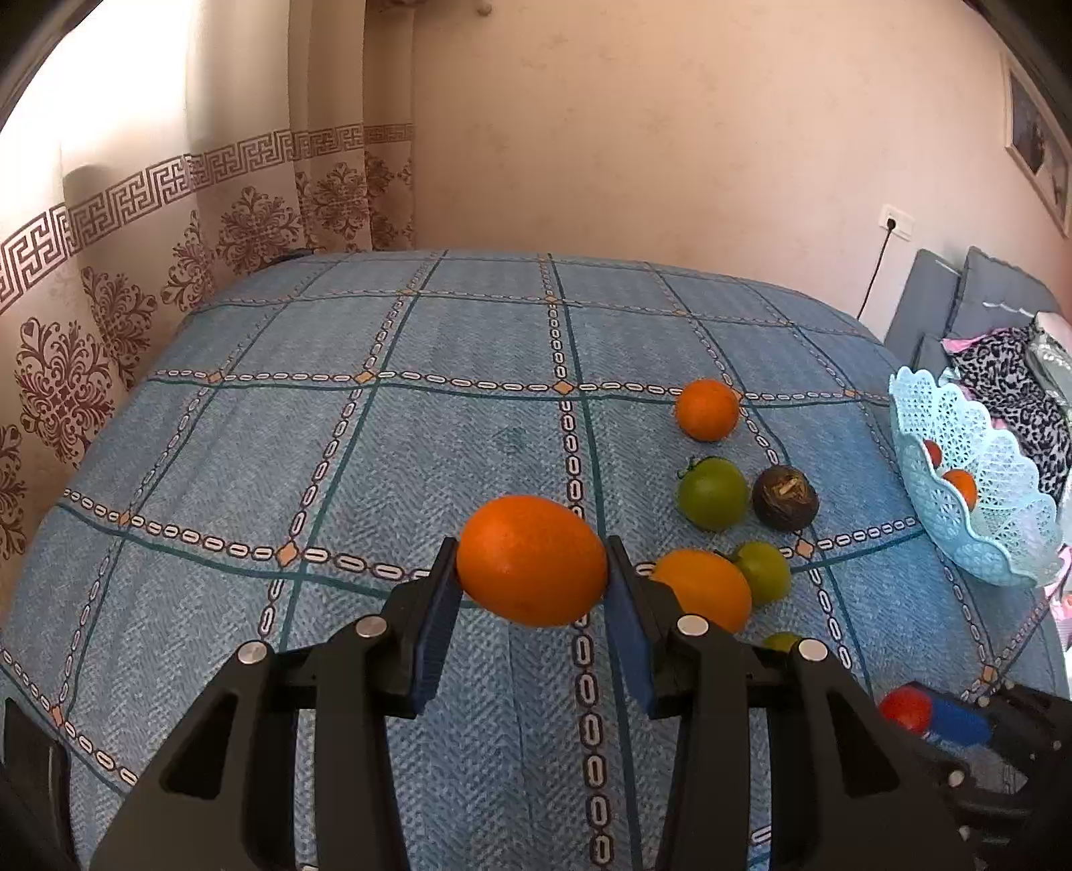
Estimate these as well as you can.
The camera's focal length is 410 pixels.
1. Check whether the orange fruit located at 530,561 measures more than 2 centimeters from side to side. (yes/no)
Yes.
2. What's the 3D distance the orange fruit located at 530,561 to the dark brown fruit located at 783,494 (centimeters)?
About 15.3 centimeters.
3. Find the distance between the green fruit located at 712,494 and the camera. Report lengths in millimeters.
About 174 millimeters.
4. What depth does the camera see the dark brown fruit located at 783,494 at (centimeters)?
About 18.0 centimeters.
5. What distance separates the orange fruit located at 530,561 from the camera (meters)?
About 0.098 meters.
